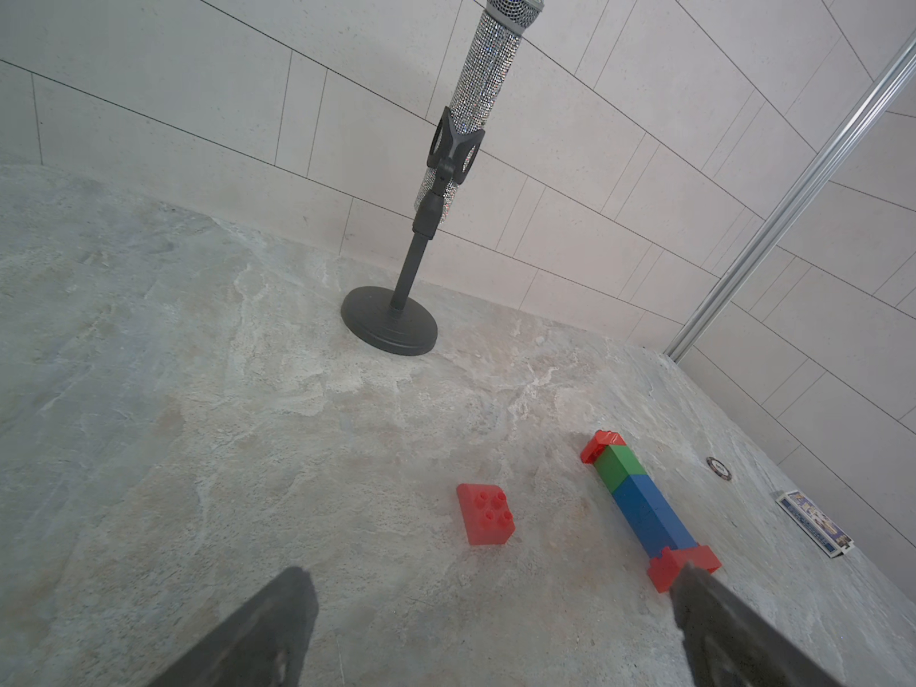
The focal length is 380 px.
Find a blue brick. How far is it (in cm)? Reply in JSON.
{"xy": [658, 528], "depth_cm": 35.9}
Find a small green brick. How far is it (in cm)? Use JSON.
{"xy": [616, 464], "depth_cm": 40.9}
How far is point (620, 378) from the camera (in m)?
0.66
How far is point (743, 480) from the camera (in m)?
0.58
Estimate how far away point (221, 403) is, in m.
0.28
